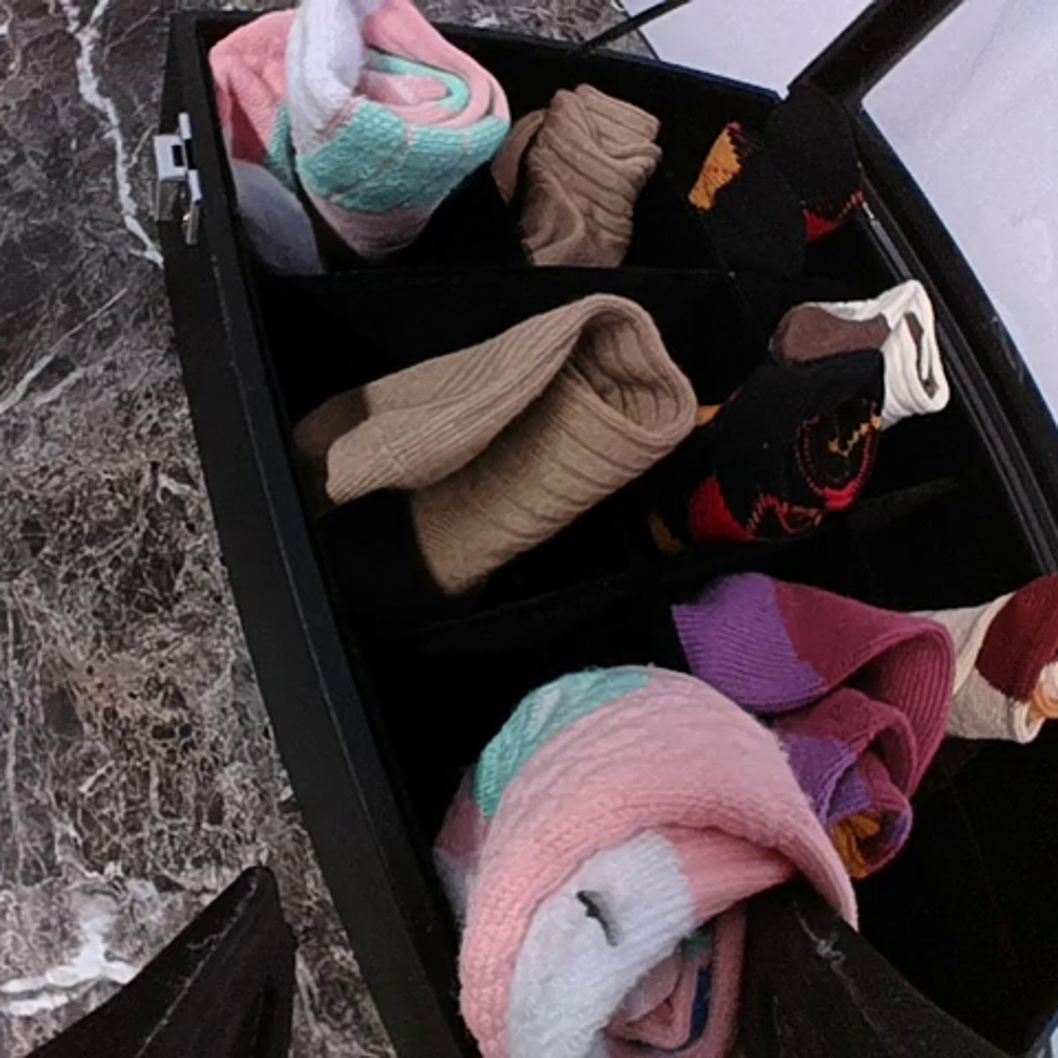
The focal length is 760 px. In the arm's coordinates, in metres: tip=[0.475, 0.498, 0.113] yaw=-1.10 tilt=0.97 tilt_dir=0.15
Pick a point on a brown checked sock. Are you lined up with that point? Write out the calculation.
Brown checked sock: at (474, 430)
Going straight down, the gripper lands at: (517, 913)
Offset right in the picture ≈ -0.004 m
Offset up in the picture ≈ 0.080 m
Picture right, in the arm's axes = (cos(yaw), sin(yaw)) = (cos(-1.10), sin(-1.10)) = (0.454, -0.891)
Picture up, in the arm's axes = (-sin(yaw), cos(yaw)) = (0.891, 0.454)
Move = offset right × picture right + offset up × picture up = -0.004 × (0.454, -0.891) + 0.080 × (0.891, 0.454) = (0.069, 0.040) m
Goal = tip + move = (0.475, 0.498) + (0.069, 0.040) = (0.544, 0.538) m
Distance to move = √(0.069² + 0.040²) = 0.080 m
Lined up (within 0.02 m)? 0.080 ≥ 0.02, so no
